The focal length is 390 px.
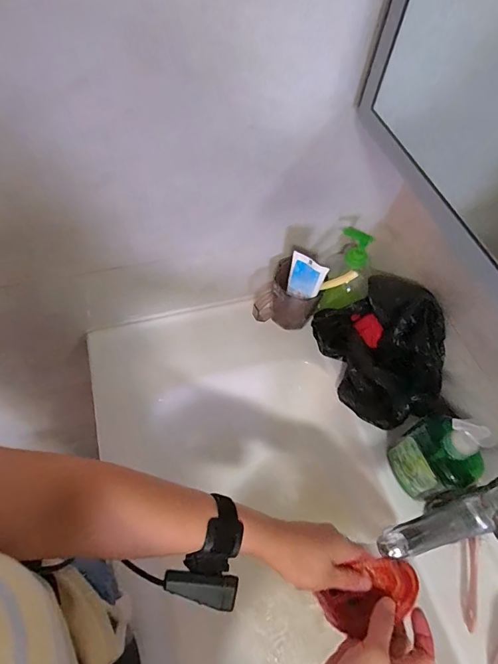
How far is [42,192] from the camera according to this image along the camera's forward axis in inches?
16.65

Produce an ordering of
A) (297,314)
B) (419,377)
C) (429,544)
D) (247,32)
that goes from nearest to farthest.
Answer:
(247,32) < (429,544) < (419,377) < (297,314)

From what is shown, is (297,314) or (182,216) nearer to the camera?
(182,216)

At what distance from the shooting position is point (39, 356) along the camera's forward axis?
23.87 inches

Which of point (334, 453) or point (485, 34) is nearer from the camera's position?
point (485, 34)

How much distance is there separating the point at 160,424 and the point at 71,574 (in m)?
0.248

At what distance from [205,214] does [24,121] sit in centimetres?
21.3

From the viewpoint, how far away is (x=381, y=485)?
624mm

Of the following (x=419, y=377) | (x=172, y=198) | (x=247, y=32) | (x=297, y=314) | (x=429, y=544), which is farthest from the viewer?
(x=297, y=314)

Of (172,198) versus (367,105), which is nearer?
(367,105)

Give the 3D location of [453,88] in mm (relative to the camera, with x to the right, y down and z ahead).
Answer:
(227, -271, 435)

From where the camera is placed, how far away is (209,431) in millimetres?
623

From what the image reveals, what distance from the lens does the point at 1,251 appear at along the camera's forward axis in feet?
1.492

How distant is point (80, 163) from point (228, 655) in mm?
633

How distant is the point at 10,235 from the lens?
44.6cm

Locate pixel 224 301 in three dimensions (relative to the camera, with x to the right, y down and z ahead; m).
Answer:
(-0.041, -0.050, 0.646)

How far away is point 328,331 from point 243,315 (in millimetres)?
139

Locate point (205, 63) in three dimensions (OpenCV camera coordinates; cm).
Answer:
(-3.8, -23.6, 34.4)

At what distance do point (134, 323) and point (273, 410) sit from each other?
26.1 centimetres

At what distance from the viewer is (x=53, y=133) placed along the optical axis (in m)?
0.368

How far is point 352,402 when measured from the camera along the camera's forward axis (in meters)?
0.572

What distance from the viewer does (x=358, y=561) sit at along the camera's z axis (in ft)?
1.334

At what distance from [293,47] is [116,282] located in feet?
1.126
